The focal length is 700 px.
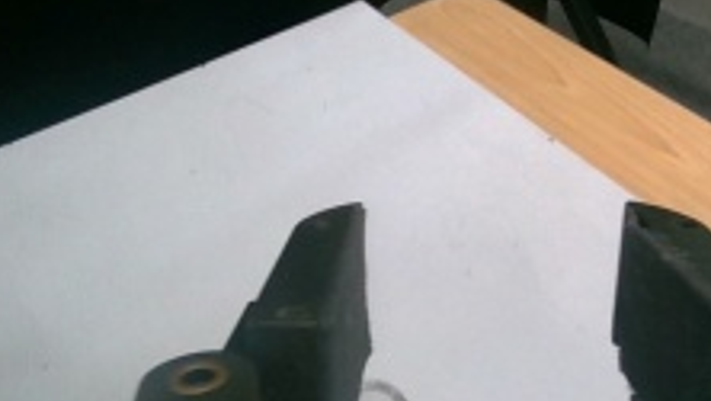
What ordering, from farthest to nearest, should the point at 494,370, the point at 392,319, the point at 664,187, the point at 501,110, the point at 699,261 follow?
the point at 501,110
the point at 664,187
the point at 392,319
the point at 494,370
the point at 699,261

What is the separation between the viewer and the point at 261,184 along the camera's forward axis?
0.380 metres

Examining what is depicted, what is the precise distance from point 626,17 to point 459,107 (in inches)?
41.56

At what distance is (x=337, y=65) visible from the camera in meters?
0.453

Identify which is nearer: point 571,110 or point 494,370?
point 494,370

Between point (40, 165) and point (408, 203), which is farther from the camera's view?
point (40, 165)

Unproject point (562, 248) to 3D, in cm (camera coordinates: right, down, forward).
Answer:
(9.9, 2.3, 32.3)

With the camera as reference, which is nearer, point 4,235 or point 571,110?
point 4,235

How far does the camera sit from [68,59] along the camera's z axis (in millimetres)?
927

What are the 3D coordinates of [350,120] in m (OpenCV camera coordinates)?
(-0.001, -0.046, 0.410)

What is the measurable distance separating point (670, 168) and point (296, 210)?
0.686 feet

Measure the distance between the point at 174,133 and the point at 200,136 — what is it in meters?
0.016

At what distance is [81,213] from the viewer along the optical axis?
38.1 cm

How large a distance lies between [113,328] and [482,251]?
172mm

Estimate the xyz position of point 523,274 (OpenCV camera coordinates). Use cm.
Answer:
(7.8, 3.4, 31.5)

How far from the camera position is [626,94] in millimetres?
428

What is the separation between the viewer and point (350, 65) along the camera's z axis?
45.1 centimetres

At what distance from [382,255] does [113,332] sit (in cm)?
12.6

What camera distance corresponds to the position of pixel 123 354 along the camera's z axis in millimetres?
313

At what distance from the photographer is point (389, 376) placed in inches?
11.27

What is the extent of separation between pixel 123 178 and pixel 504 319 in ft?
0.737

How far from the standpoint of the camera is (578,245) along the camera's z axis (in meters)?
0.323

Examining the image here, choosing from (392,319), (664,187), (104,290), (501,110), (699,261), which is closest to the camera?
(699,261)
